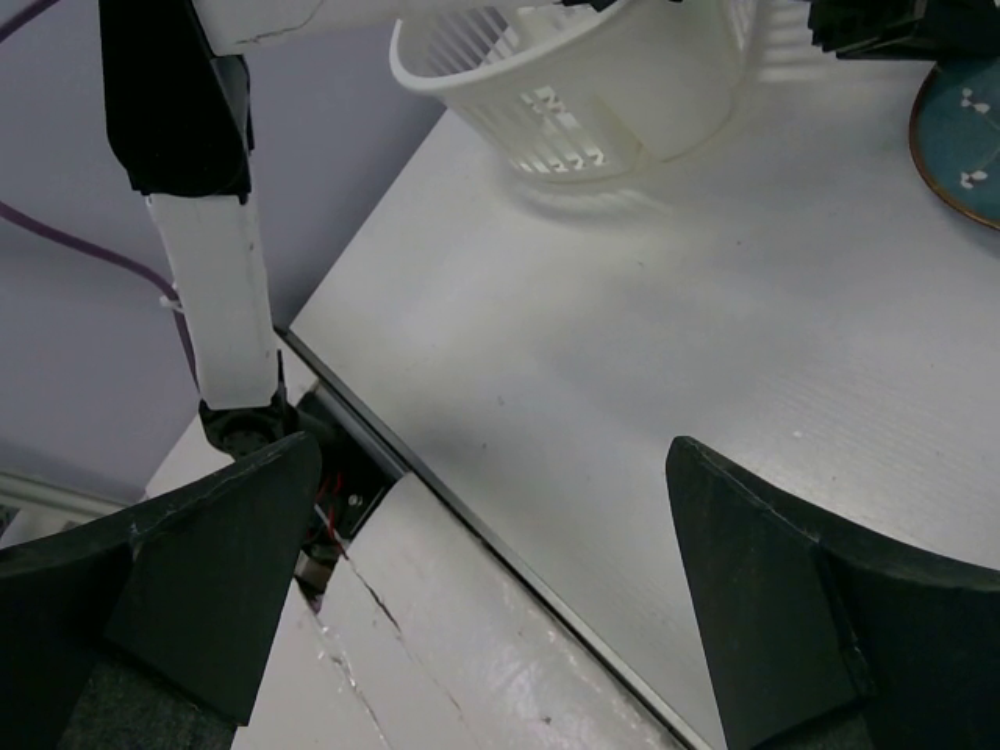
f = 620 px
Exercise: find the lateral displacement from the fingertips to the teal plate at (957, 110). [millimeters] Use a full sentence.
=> In the left-right direction, the teal plate at (957, 110) is displaced from the claw by 273 millimeters to the right.
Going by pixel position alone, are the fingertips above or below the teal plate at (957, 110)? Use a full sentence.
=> The fingertips appear below the teal plate at (957, 110) in the photo.
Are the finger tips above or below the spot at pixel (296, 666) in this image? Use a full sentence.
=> The finger tips appear above the spot at pixel (296, 666) in the image.
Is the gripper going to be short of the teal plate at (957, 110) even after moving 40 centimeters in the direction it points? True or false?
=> False.
